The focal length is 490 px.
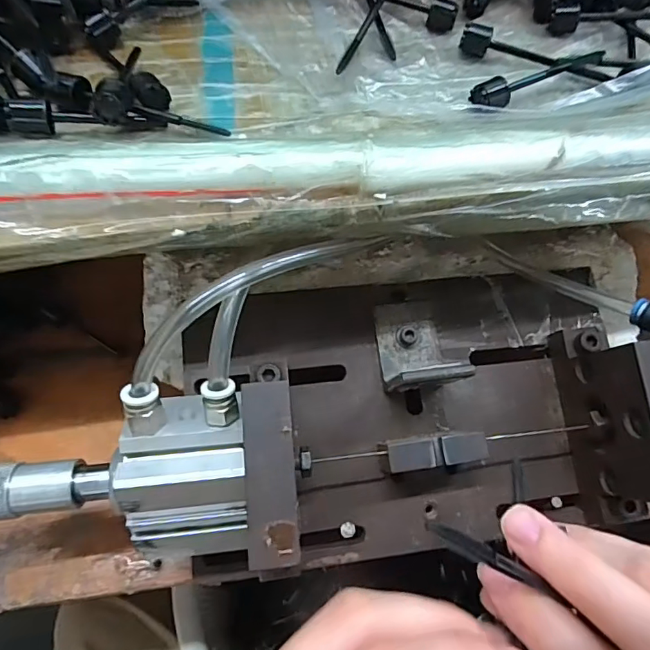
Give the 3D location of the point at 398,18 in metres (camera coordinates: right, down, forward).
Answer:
(0.043, -0.180, 0.282)

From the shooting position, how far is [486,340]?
281mm

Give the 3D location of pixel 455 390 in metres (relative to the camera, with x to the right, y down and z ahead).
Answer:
(0.075, 0.037, 0.275)

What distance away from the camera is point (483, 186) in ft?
0.69

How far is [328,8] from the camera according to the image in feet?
0.93

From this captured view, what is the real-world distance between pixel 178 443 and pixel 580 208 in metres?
0.21

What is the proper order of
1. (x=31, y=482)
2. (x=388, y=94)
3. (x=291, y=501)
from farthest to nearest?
(x=388, y=94), (x=31, y=482), (x=291, y=501)

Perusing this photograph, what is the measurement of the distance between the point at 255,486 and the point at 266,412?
1.13 inches

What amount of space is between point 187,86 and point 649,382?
25.9cm

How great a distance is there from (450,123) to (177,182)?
0.13 metres

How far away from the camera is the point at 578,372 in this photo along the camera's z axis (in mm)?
258

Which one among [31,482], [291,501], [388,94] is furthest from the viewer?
[388,94]

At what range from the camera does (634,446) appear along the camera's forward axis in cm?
21.9

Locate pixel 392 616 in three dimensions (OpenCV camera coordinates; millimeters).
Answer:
(19, 83, 138)

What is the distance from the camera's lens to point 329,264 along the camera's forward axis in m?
0.30

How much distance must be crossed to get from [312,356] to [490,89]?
0.17 meters

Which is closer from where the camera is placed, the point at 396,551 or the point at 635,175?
the point at 635,175

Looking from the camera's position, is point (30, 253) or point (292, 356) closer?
point (30, 253)

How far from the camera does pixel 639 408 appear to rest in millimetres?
214

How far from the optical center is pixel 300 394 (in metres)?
0.27

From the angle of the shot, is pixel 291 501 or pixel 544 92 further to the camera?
pixel 544 92

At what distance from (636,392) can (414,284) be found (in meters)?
0.13

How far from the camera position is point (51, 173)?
19.2 cm
